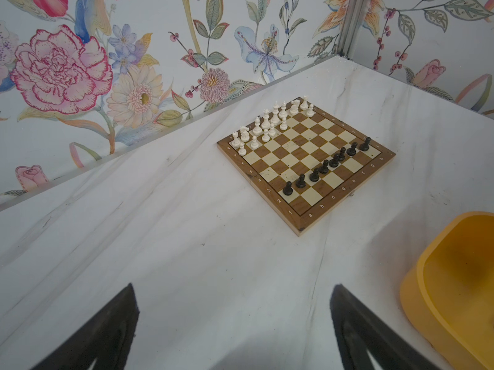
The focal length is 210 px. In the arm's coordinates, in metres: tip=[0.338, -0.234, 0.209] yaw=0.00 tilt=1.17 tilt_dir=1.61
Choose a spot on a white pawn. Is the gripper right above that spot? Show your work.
White pawn: at (256, 131)
Going straight down, the gripper lands at: (248, 342)
Error right in the picture ~ 0.035 m
Error up in the picture ~ 0.331 m
Picture right, in the arm's axes = (cos(yaw), sin(yaw)) = (cos(0.00), sin(0.00)) = (1.000, 0.000)
Picture up, in the arm's axes = (-sin(yaw), cos(yaw)) = (0.000, 1.000)
Move = error right * picture right + error up * picture up = 0.035 * (1.000, 0.000) + 0.331 * (0.000, 1.000) = (0.035, 0.331) m
Target = tip + move = (0.338, -0.234) + (0.035, 0.331) = (0.373, 0.097) m
Distance to move = sqrt(0.035**2 + 0.331**2) = 0.333 m
Lined up (within 0.02 m)? 0.333 >= 0.02, so no
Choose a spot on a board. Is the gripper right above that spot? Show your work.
Board: at (295, 152)
Going straight down, the gripper lands at: (248, 342)
Error right in the picture ~ 0.106 m
Error up in the picture ~ 0.274 m
Picture right, in the arm's axes = (cos(yaw), sin(yaw)) = (cos(0.00), sin(0.00)) = (1.000, 0.000)
Picture up, in the arm's axes = (-sin(yaw), cos(yaw)) = (0.000, 1.000)
Move = error right * picture right + error up * picture up = 0.106 * (1.000, 0.000) + 0.274 * (0.000, 1.000) = (0.106, 0.274) m
Target = tip + move = (0.338, -0.234) + (0.106, 0.274) = (0.444, 0.040) m
Distance to move = sqrt(0.106**2 + 0.274**2) = 0.294 m
Lined up (within 0.02 m)? 0.294 >= 0.02, so no
